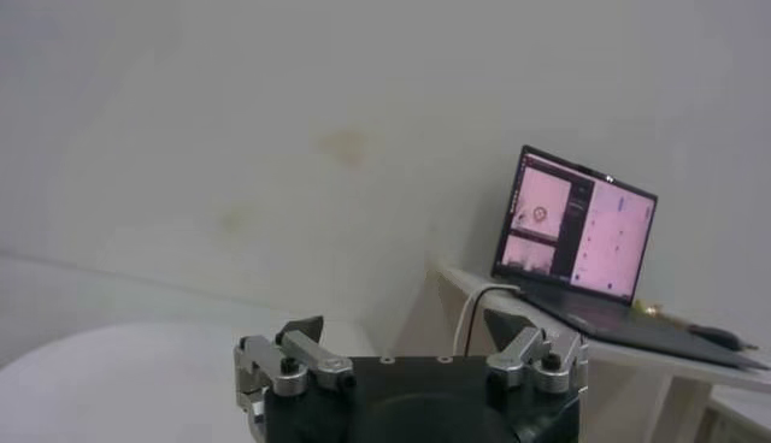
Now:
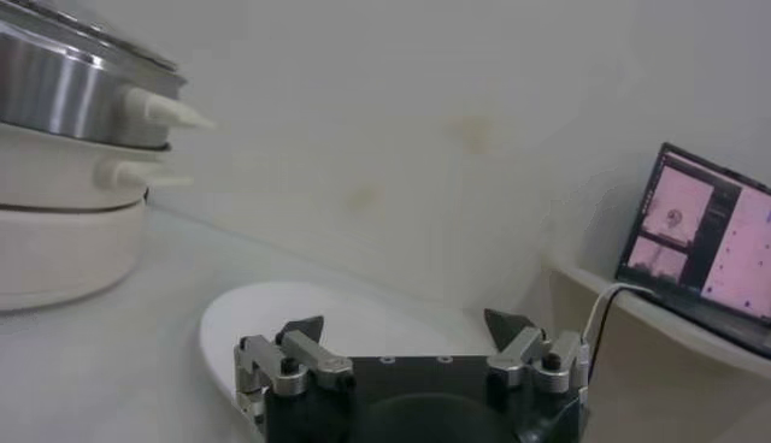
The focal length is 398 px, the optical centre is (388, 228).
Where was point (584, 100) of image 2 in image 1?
[451, 108]
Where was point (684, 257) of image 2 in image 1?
[552, 249]
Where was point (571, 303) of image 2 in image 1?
[459, 304]
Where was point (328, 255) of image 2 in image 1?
[202, 284]
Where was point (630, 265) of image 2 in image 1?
[504, 263]
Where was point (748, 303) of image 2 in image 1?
[611, 285]
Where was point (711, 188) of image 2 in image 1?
[569, 184]
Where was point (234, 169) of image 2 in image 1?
[82, 201]
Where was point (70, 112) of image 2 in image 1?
out of view
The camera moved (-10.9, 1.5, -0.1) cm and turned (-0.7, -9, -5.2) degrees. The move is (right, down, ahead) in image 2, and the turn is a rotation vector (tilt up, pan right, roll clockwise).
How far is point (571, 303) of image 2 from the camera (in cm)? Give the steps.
Same point in image 1: (459, 304)
Lens distortion: small
Corrected for the turn = (459, 304) rotated by (0.7, 9, 5.2) degrees = (518, 311)
Shift in x = 518 - 571 = -53 px
Pixels from centre = 518 - 388 = 130 px
Depth = (focal length · move right - pixels from centre · move ahead) / shift = (398 · (-10.9) - 130 · (-0.1)) / (-53) = (-4338.2 - (-13)) / (-53) = -4325.2 / (-53) = 81.6 cm
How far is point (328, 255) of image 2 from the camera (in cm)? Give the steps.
Same point in image 1: (202, 284)
Lens distortion: small
Corrected for the turn = (202, 284) rotated by (0.7, 9, 5.2) degrees = (270, 263)
Shift in x = 270 - 328 = -58 px
Pixels from centre = 270 - 388 = -118 px
Depth = (focal length · move right - pixels from centre · move ahead) / shift = (398 · (-10.9) - (-118) · (-0.1)) / (-58) = (-4338.2 - 11.8) / (-58) = -4350 / (-58) = 75.0 cm
